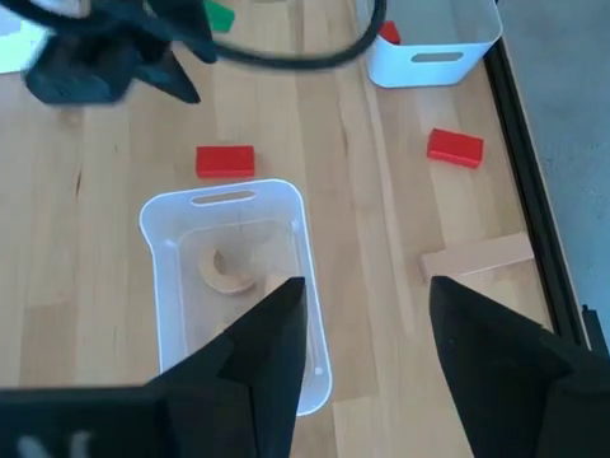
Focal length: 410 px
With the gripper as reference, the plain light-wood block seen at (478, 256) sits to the right.
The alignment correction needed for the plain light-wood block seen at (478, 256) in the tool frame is 0.141 meters to the right and 0.128 meters down.
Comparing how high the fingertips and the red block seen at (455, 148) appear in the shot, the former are lower.
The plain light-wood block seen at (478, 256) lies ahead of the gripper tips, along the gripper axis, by 0.303 meters.
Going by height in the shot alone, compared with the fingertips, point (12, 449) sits lower.
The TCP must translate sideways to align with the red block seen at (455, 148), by 0.127 meters to the right.
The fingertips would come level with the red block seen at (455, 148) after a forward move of 0.376 meters.
